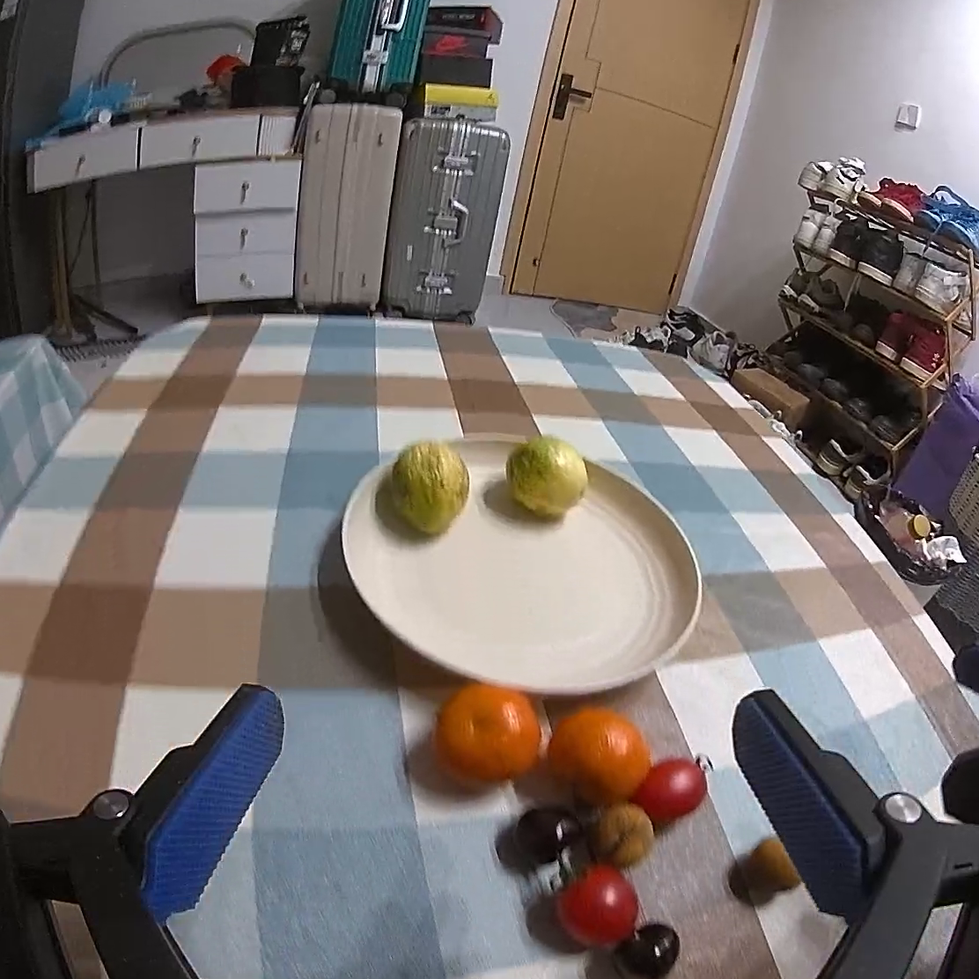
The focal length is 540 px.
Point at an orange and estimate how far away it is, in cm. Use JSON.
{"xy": [489, 730], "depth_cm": 20.5}
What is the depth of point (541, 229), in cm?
251.4
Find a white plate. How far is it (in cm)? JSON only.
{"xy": [582, 603], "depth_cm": 31.6}
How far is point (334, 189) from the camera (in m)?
1.53
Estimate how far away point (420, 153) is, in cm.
152.2
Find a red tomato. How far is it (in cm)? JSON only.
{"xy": [597, 909], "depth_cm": 16.1}
